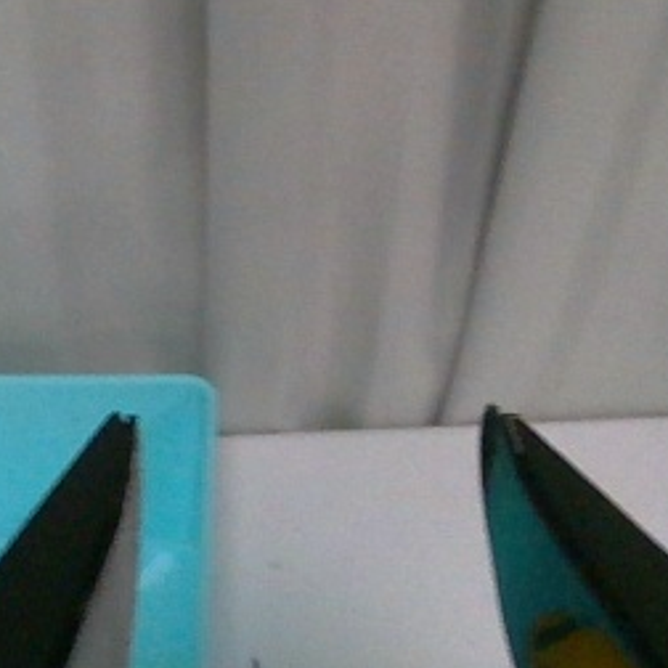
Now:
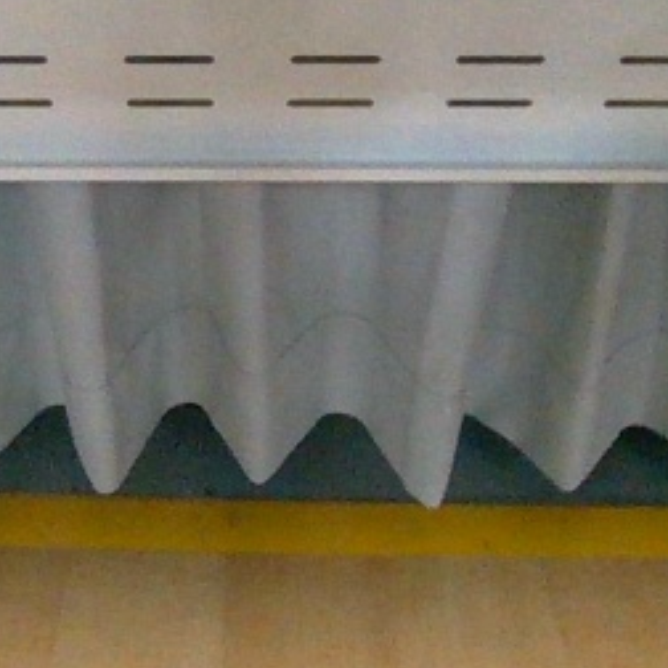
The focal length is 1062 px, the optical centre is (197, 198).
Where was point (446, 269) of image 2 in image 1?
hidden
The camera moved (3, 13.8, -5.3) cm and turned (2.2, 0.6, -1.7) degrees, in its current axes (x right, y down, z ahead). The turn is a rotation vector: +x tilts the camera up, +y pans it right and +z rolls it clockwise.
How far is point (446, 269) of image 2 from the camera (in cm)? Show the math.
Same point in image 1: hidden, so can't triangulate
Depth ≈ 66.2 cm
